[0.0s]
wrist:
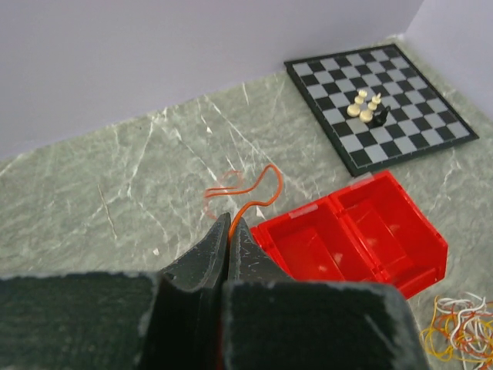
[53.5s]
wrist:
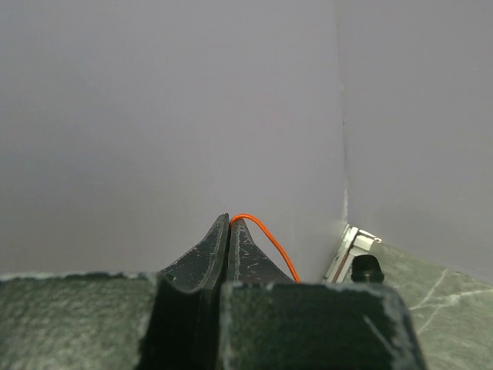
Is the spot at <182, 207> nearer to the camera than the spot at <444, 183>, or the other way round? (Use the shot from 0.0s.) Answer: the spot at <182, 207>
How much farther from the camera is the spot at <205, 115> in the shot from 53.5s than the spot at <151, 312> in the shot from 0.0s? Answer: 0.160 meters
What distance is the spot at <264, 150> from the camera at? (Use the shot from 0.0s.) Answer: approximately 0.577 meters
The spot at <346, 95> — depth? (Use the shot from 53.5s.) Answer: approximately 0.348 meters
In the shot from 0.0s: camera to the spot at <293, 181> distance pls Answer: approximately 0.548 meters
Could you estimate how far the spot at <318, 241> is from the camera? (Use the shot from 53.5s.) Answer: approximately 0.451 meters
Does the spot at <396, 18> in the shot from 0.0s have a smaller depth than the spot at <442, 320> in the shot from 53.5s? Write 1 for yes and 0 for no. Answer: 0
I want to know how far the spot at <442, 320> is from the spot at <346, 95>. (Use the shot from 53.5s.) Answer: approximately 0.355 meters
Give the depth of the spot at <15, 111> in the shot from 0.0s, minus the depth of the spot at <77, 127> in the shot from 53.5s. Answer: 0.328 meters
